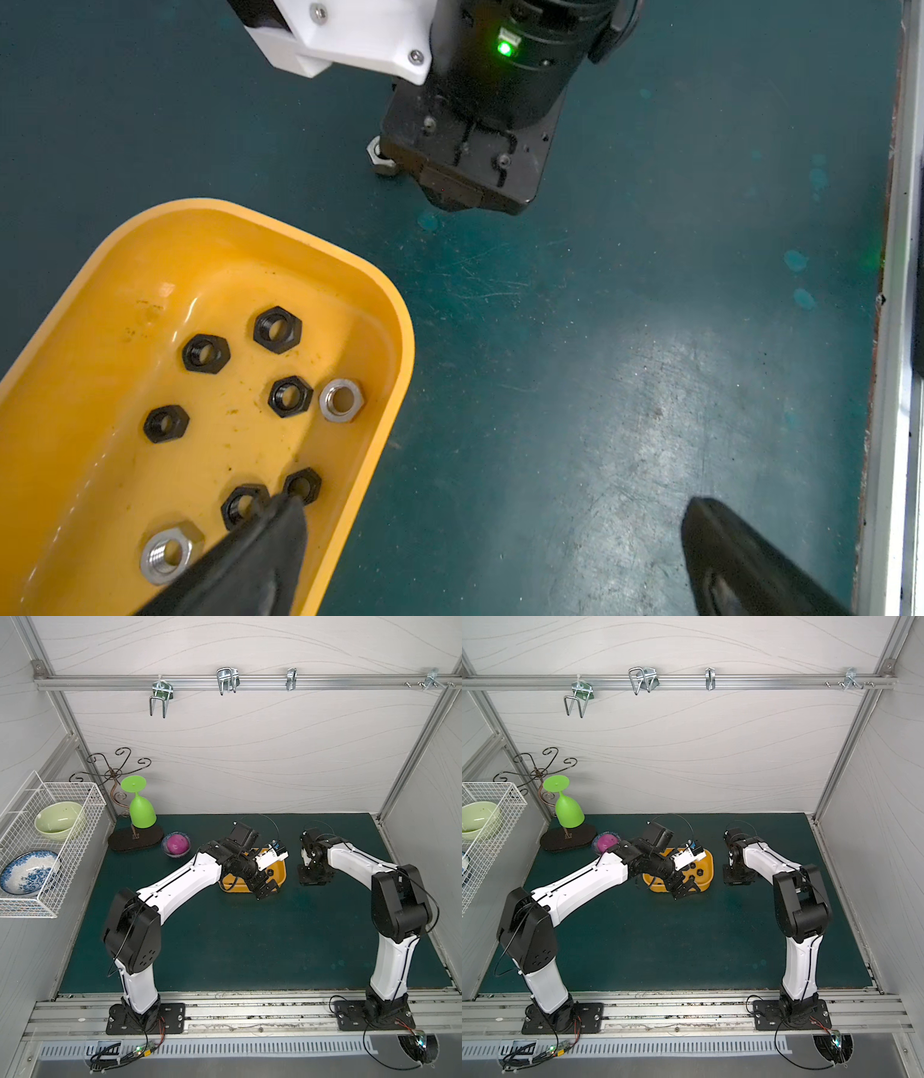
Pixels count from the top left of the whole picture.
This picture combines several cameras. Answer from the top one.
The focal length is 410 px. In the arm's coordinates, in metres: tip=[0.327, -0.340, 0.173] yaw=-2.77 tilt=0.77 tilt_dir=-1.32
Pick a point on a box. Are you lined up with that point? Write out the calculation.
Box: at (403, 343)
Going straight down, the gripper lands at: (466, 460)
Error right in the picture ≈ -0.034 m
Error up in the picture ≈ 0.056 m
Picture right, in the arm's axes = (cos(yaw), sin(yaw)) = (cos(-2.77), sin(-2.77)) = (-0.932, -0.363)
Picture up, in the arm's axes = (-sin(yaw), cos(yaw)) = (0.363, -0.932)
Move = error right × picture right + error up × picture up = -0.034 × (-0.932, -0.363) + 0.056 × (0.363, -0.932) = (0.052, -0.040) m
Target = tip + move = (0.327, -0.340) + (0.052, -0.040) = (0.379, -0.380) m
Length of the move = √(0.052² + (-0.040)²) = 0.066 m
Lined up (within 0.02 m)? 0.066 ≥ 0.02, so no
